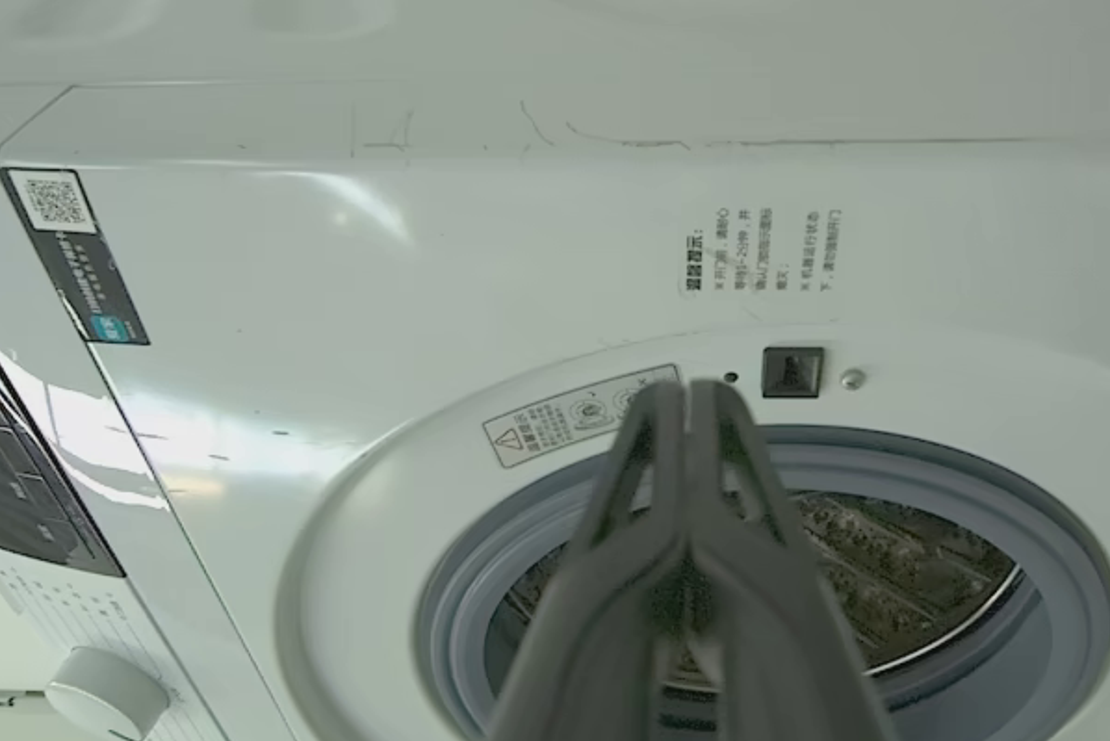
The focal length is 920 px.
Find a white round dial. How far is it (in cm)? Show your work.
Location: (108, 697)
Opposite edges: (61, 665), (151, 725)
Span in the image = √((151 - 61)² + (725 - 665)²) = 108 px
Real span ≈ 5.2 cm
Distance from the camera = focal length × real span / span in the image = 920 × 5.2 / 108 = 44.3 cm
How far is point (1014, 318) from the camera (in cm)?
29.7
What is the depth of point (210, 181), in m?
0.269
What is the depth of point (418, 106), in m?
0.284
